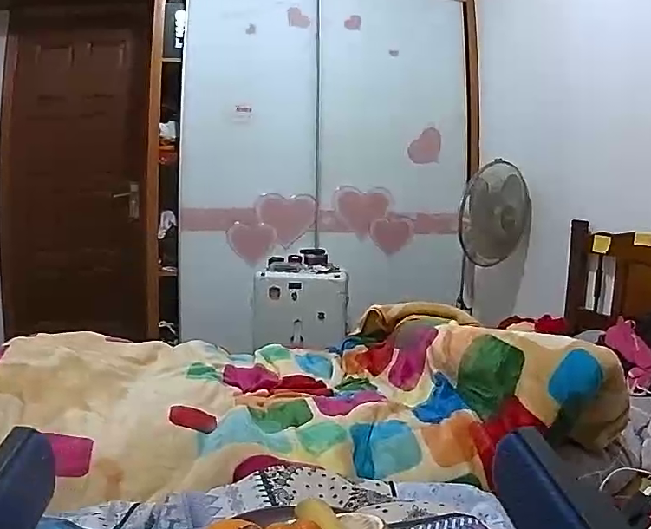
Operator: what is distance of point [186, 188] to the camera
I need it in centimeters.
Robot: 226.6 centimeters.
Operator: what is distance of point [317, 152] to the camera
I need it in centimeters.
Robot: 238.0 centimeters.
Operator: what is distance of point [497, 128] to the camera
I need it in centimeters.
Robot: 240.0 centimeters.
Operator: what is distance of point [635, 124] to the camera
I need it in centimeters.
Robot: 153.2 centimeters.
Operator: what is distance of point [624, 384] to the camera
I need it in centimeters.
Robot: 85.7 centimeters.
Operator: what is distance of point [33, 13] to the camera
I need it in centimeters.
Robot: 246.4 centimeters.
